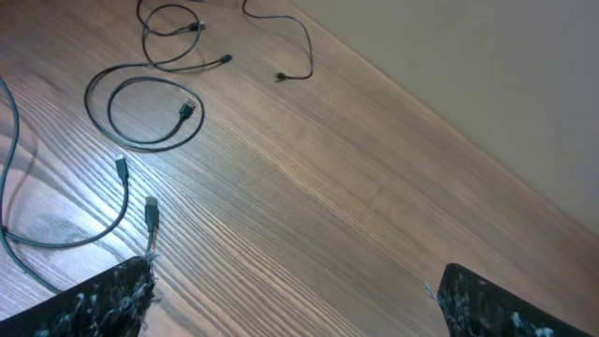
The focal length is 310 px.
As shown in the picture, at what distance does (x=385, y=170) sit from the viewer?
0.563 m

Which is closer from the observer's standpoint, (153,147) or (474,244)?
(153,147)

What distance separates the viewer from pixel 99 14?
1.625ft

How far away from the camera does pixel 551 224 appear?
66.6 centimetres

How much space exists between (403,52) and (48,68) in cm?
63.0

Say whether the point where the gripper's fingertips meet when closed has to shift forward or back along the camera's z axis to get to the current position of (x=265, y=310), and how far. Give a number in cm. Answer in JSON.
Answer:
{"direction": "forward", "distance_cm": 28.8}

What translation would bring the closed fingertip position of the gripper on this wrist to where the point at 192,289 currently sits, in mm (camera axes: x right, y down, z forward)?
(-130, 112, 270)

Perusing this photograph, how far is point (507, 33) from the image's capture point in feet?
1.744

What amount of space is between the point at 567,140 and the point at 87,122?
2.773 feet

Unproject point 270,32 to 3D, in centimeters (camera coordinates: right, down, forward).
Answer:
(-6.3, -28.2, 62.3)

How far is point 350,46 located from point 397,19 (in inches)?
4.76

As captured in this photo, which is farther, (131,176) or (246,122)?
(246,122)

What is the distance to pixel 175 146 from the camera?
439mm

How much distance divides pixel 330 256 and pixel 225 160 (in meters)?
0.213

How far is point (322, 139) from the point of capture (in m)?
0.543

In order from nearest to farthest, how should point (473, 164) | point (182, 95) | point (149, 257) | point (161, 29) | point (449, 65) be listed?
point (149, 257) → point (182, 95) → point (161, 29) → point (449, 65) → point (473, 164)

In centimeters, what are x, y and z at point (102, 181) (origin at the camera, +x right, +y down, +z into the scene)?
(-25.2, 1.5, 38.3)

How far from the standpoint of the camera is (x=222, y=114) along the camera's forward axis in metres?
0.492

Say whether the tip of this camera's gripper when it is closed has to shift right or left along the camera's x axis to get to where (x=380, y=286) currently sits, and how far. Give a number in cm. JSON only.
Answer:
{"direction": "right", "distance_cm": 12.1}

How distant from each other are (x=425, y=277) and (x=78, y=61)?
629 mm

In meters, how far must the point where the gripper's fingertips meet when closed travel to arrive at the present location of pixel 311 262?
0.351

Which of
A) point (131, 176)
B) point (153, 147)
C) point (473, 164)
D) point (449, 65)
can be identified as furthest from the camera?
point (473, 164)

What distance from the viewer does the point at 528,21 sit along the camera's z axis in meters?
0.507

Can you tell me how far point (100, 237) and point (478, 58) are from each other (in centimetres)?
68.9

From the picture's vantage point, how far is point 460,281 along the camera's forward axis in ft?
0.279

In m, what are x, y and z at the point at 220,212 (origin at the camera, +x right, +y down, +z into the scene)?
(-0.110, 0.060, 0.419)

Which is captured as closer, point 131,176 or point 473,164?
point 131,176
